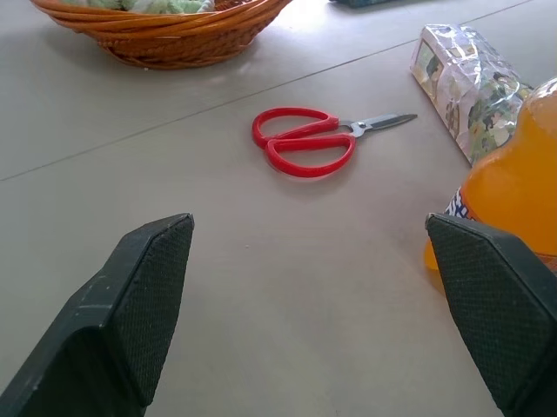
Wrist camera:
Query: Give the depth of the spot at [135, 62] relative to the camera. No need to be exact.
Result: About 34cm
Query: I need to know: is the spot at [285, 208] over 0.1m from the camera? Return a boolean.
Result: True
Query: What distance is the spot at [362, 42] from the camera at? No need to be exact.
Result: About 42cm
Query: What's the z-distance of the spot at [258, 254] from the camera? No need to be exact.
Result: About 21cm
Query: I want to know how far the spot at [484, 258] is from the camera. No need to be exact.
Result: About 7cm
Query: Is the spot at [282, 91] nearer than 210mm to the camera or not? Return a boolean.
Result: False
